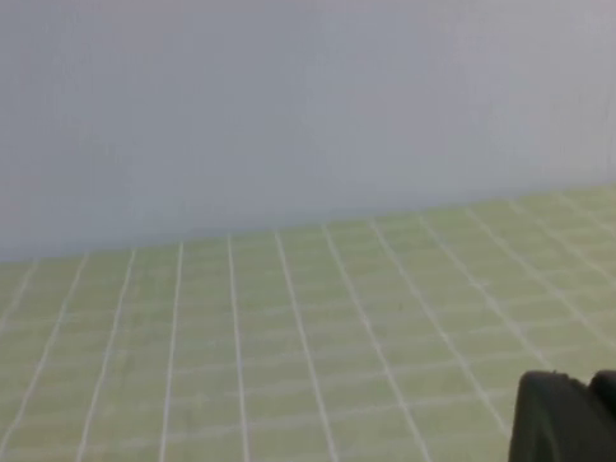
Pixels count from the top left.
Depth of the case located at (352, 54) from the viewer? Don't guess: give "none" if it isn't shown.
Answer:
none
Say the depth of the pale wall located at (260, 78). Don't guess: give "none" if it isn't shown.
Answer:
The depth of the pale wall located at (260, 78) is 64.6 cm.
